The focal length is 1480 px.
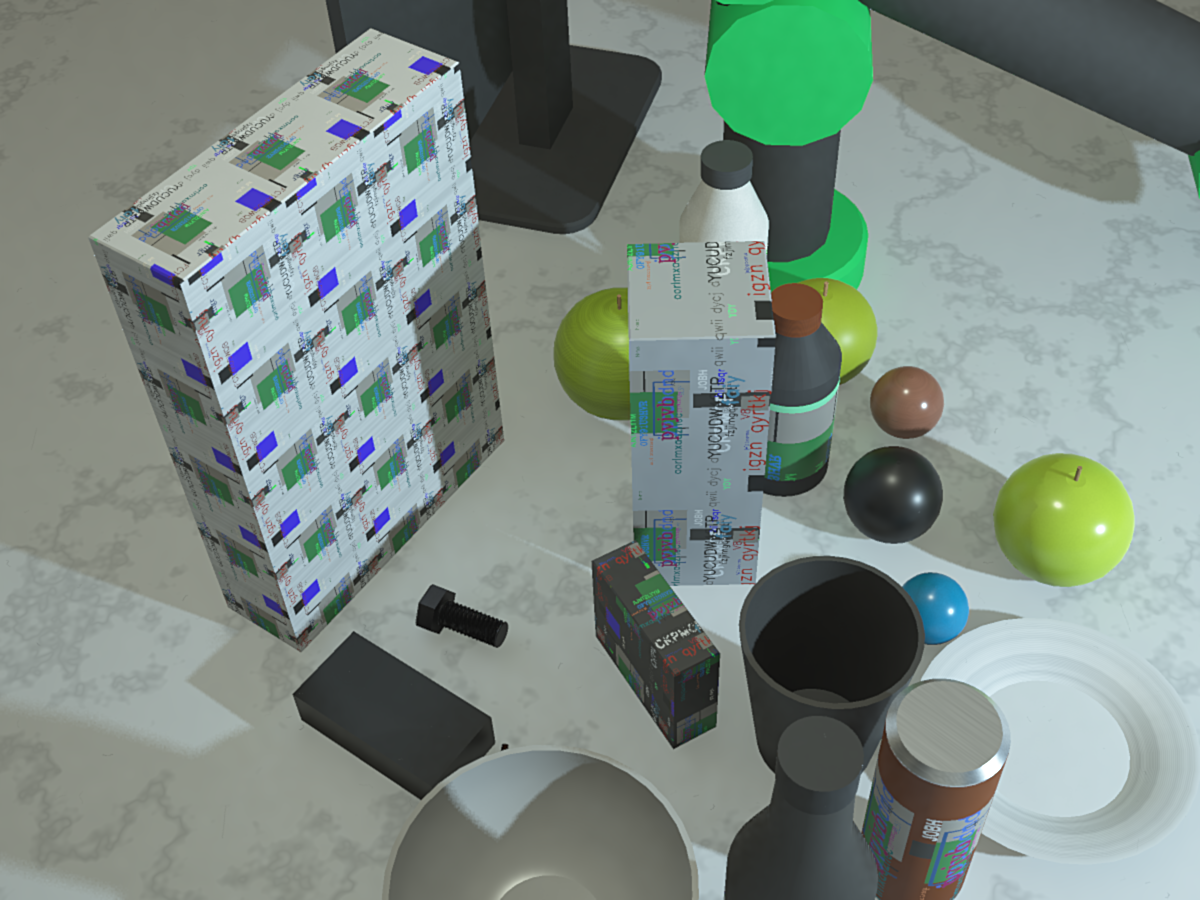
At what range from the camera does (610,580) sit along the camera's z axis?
767 mm

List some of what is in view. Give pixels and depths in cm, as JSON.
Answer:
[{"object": "ball", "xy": [906, 402], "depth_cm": 88.8}, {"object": "block", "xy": [392, 716], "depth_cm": 76.9}]

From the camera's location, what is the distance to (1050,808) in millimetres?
748

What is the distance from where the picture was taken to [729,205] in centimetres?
86.0

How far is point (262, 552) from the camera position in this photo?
2.506ft

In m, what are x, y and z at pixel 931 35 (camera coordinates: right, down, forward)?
(0.197, -0.246, 0.875)

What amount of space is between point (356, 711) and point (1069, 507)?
396mm

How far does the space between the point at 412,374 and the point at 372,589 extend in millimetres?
136

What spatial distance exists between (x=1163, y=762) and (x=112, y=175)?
0.839 meters

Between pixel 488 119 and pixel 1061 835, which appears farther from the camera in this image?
pixel 488 119

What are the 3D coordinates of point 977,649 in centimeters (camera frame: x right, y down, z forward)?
(20.4, 10.8, 80.0)

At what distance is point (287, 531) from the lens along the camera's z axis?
766 millimetres

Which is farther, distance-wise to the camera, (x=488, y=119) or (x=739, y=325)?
(x=488, y=119)

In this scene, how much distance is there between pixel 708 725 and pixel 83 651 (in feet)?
1.163

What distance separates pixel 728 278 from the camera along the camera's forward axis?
2.391ft

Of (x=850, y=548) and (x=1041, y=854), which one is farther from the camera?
(x=850, y=548)

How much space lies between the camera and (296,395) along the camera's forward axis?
723 mm

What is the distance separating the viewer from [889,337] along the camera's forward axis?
0.981 metres
